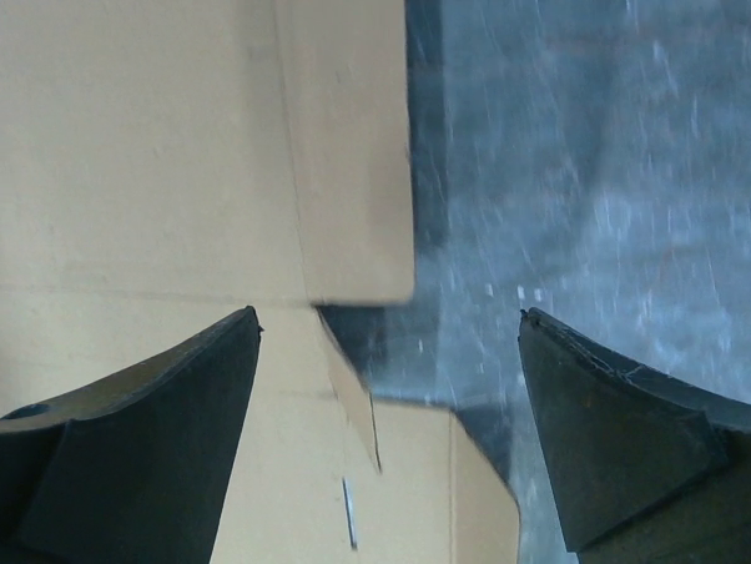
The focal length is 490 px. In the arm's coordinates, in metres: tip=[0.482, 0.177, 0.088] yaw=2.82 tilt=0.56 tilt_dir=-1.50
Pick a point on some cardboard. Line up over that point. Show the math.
Cardboard: at (200, 130)
Going straight down, the gripper lands at: (426, 245)
Error right in the picture ≈ -0.104 m
Error up in the picture ≈ 0.047 m
Picture right, in the arm's axes = (cos(yaw), sin(yaw)) = (cos(2.82), sin(2.82)) = (-0.949, 0.316)
Picture up, in the arm's axes = (-sin(yaw), cos(yaw)) = (-0.316, -0.949)
Move = error right · picture right + error up · picture up = -0.104 · (-0.949, 0.316) + 0.047 · (-0.316, -0.949) = (0.084, -0.077) m
Target = tip + move = (0.482, 0.177) + (0.084, -0.077) = (0.566, 0.100) m
Length of the move = √(0.084² + (-0.077)²) = 0.114 m
Lined up before moving (within 0.02 m)? 0.114 ≥ 0.02, so no
